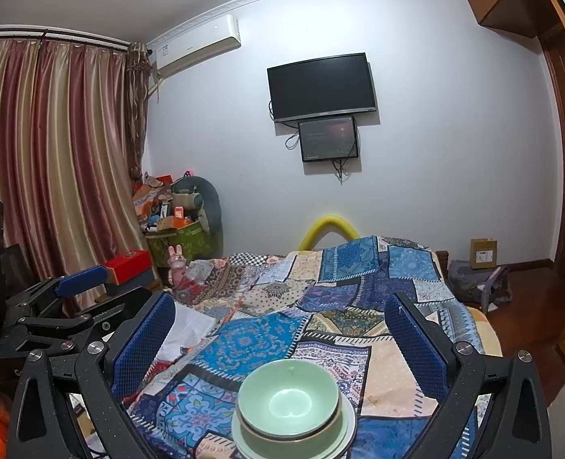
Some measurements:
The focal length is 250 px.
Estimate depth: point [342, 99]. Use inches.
57.8 in
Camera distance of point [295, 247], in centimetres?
194.0 cm
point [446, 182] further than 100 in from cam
no
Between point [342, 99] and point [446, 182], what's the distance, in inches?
35.8 in
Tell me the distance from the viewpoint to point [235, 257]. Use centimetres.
134.6 cm
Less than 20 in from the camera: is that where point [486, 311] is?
no
